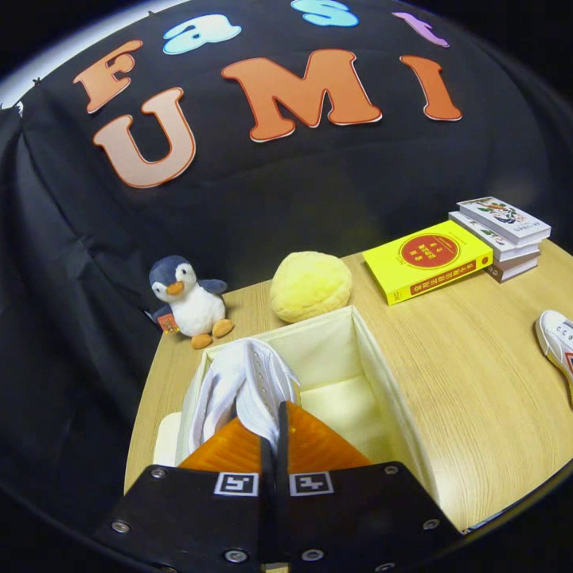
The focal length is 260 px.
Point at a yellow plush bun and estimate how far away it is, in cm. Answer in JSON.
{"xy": [313, 281], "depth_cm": 46.1}
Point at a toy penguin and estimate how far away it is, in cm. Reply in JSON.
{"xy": [192, 299], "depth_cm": 54.8}
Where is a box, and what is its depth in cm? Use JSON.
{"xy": [326, 347], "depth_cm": 32.7}
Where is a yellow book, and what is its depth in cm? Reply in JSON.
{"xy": [436, 255], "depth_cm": 47.0}
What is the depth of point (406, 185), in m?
0.601
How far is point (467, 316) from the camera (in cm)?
38.6
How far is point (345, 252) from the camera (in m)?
0.746
